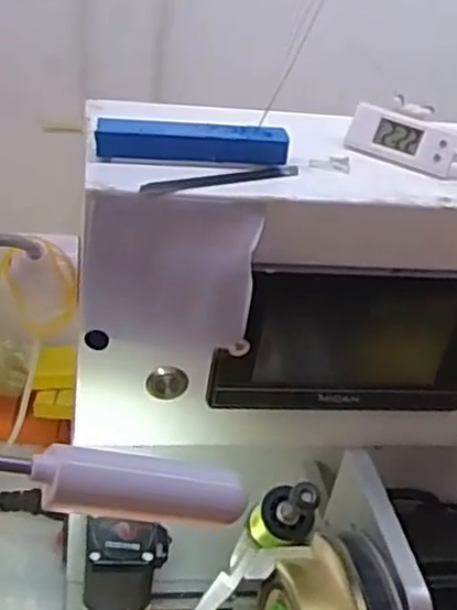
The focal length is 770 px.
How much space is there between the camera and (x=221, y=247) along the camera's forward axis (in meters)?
0.34

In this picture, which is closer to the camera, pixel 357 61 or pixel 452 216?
pixel 452 216

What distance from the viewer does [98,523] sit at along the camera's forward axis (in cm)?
46.2

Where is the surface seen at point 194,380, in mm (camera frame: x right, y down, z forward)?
(-17, 38, 388)

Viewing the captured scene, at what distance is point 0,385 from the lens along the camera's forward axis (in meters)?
0.65

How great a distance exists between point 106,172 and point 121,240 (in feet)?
0.10

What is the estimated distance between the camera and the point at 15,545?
0.57 metres

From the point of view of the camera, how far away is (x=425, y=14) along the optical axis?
2.056 feet

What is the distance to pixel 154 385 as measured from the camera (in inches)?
15.14

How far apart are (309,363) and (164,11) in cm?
29.3

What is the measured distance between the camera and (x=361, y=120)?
0.38 meters

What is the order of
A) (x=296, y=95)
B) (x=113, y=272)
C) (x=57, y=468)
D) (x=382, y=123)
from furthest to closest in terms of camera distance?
1. (x=296, y=95)
2. (x=382, y=123)
3. (x=113, y=272)
4. (x=57, y=468)

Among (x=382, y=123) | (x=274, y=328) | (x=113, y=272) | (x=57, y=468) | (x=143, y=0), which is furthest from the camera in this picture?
(x=143, y=0)

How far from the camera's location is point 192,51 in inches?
23.37

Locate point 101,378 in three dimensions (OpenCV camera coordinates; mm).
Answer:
(-63, 37, 380)

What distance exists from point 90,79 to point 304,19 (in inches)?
6.90

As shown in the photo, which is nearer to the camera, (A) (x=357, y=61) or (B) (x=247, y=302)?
(B) (x=247, y=302)

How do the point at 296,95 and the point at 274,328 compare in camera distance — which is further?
the point at 296,95

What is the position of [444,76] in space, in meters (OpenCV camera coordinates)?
(0.177, -0.188, 0.649)

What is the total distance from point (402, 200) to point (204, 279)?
3.73 inches

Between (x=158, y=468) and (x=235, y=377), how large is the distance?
9.9 centimetres

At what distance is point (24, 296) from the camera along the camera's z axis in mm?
372

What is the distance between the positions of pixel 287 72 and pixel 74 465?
44.8 centimetres
